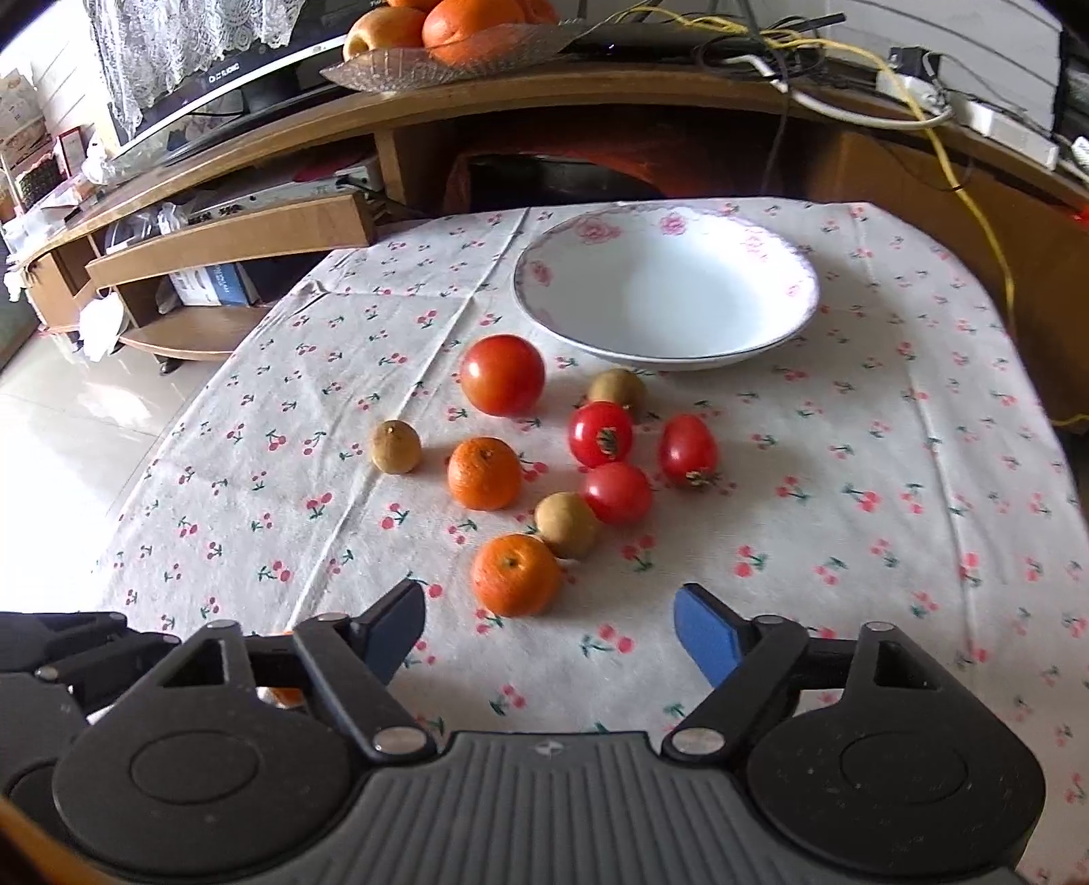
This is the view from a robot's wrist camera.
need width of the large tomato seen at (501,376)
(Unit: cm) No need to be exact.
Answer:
4
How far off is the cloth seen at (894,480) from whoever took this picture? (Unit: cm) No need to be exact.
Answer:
21
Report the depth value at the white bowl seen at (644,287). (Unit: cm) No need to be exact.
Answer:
31
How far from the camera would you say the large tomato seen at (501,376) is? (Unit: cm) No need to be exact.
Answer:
24
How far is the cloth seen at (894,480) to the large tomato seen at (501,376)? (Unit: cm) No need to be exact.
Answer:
20
